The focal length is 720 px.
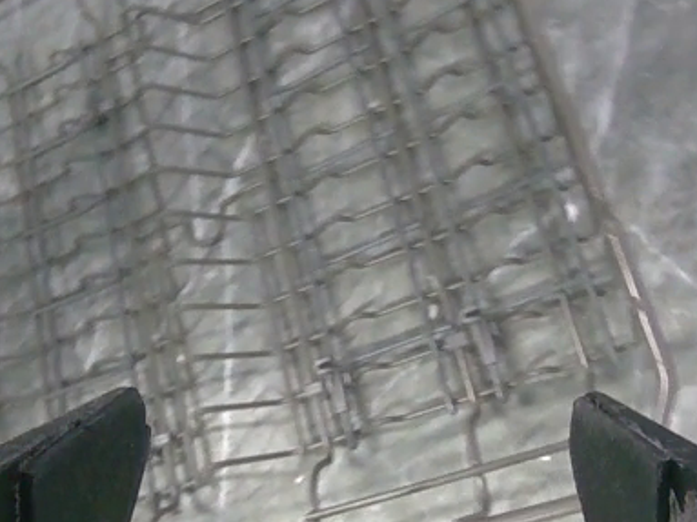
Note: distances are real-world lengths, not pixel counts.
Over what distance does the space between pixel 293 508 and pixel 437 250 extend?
0.162 m

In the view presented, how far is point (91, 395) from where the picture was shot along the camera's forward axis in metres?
0.458

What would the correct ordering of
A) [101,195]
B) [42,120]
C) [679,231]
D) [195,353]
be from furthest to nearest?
1. [42,120]
2. [101,195]
3. [195,353]
4. [679,231]

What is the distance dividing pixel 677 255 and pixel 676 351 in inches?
1.85

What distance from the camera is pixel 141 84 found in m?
0.503

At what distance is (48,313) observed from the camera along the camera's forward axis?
0.489 metres

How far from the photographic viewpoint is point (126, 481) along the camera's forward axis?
0.134 meters

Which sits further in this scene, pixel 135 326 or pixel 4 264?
pixel 4 264

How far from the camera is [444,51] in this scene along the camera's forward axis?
1.364 feet

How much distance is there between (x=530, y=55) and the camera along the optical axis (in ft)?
1.291

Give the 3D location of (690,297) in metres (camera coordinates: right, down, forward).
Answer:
(0.163, 0.017, 0.331)

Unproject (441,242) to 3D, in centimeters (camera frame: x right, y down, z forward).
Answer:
(5.0, -0.9, 38.8)

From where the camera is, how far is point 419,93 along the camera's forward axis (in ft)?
1.359

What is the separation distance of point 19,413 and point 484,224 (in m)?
0.332

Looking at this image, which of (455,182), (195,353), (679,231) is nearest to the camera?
(679,231)

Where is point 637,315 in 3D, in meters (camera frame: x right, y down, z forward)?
(0.140, 0.026, 0.338)

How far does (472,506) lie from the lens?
0.347 meters

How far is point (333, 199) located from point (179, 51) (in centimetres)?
14.9

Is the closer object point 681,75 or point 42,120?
point 681,75

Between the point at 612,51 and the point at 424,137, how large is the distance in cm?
10.7

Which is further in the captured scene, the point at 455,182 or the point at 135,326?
the point at 135,326

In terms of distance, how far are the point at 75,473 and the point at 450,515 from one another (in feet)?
0.898

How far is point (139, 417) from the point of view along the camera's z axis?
14.3 centimetres
